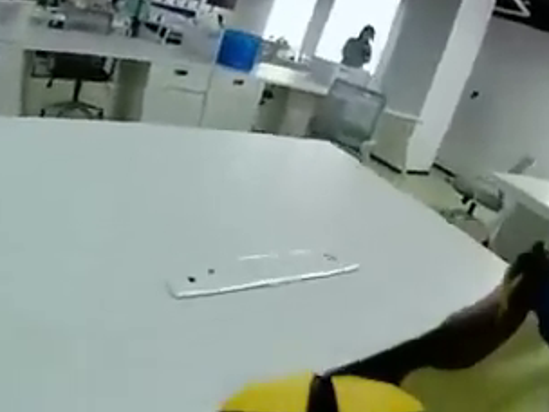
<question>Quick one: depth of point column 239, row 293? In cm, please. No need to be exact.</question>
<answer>45 centimeters</answer>
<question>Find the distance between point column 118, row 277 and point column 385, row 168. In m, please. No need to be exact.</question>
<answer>4.15 meters</answer>
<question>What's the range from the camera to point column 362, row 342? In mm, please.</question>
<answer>420 millimeters</answer>
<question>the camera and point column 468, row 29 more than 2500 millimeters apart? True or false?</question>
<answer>true</answer>
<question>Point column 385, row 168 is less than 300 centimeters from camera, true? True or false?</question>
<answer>false</answer>
